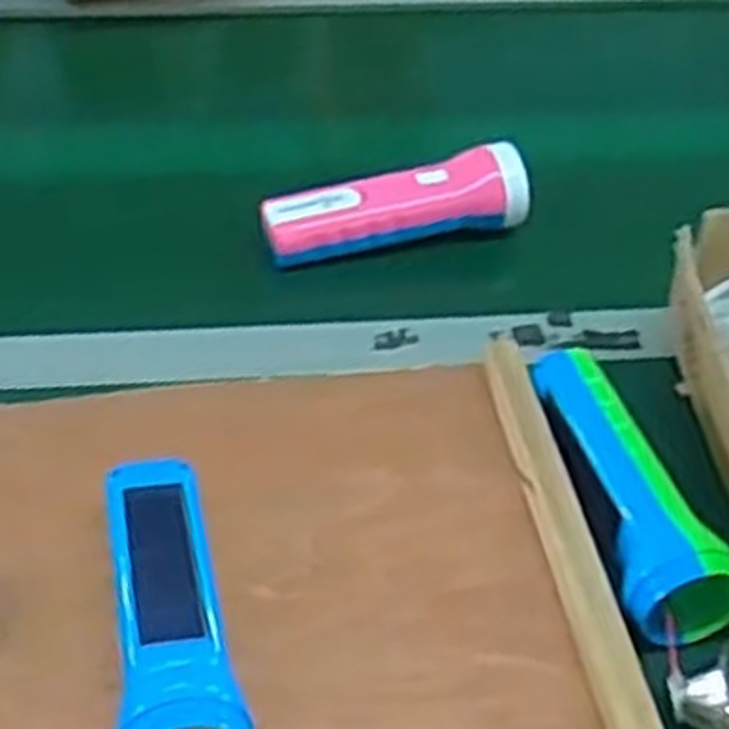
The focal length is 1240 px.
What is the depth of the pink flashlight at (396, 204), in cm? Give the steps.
Endpoints: (263, 233), (529, 180)
True size ≈ 16.5 cm
Apparent size = √((529 - 263)² + (233 - 180)²) = 271 px
Depth = focal length × true size / apparent size = 1240 × 16.5 / 271 = 75.5 cm
